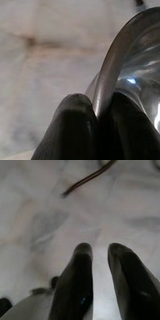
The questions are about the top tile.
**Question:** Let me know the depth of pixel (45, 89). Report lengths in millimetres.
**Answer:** 657 millimetres

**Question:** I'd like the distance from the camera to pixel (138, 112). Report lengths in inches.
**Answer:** 3.0 inches

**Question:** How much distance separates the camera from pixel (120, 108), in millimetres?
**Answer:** 79 millimetres

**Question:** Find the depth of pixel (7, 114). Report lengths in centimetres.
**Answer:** 64.2 centimetres

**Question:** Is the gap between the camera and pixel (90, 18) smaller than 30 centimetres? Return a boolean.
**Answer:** false

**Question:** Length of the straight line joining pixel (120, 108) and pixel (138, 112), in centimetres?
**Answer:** 0.6 centimetres

